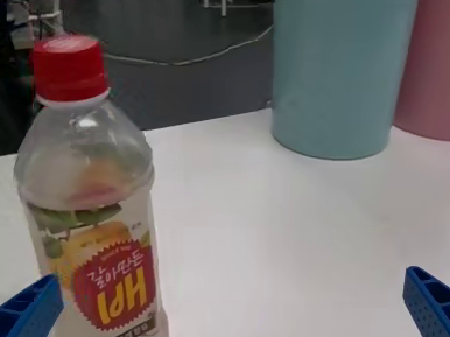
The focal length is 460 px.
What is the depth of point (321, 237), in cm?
40.7
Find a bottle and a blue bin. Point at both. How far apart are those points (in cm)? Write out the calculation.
Bottle: pixel (84, 184), depth ≈ 20.5 cm
Blue bin: pixel (343, 37), depth ≈ 46.0 cm
Offset in the image plane ≈ 22.0 cm
Depth offset = 46.0 − 20.5 = 25.5 cm
Straight-line distance = √(offset in the image plane² + depth offset²) = √(22.0² + 25.5²) = 33.7 cm
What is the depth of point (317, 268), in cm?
37.2
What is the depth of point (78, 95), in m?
0.200
